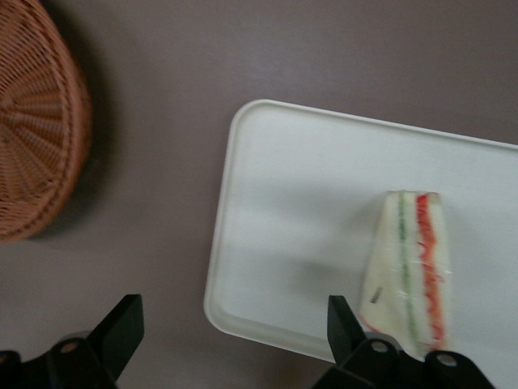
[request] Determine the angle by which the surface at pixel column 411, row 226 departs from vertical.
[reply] 44°
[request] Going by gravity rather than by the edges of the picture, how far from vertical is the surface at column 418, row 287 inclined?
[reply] 69°
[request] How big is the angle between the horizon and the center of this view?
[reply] 74°
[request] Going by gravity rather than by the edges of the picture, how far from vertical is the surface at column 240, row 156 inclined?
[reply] 86°
